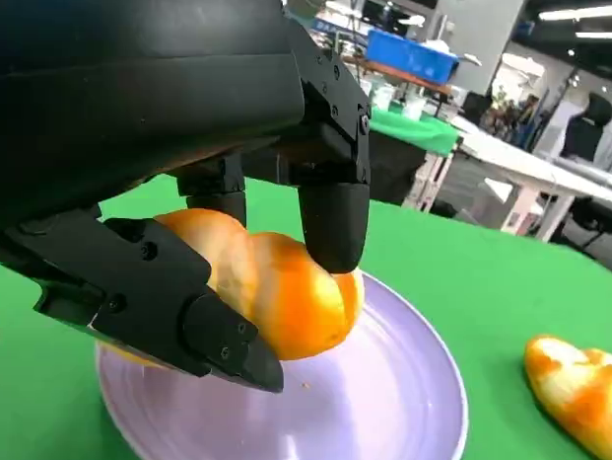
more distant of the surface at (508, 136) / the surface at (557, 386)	The surface at (508, 136).
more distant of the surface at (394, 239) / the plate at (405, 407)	The surface at (394, 239).
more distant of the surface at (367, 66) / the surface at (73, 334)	The surface at (367, 66).
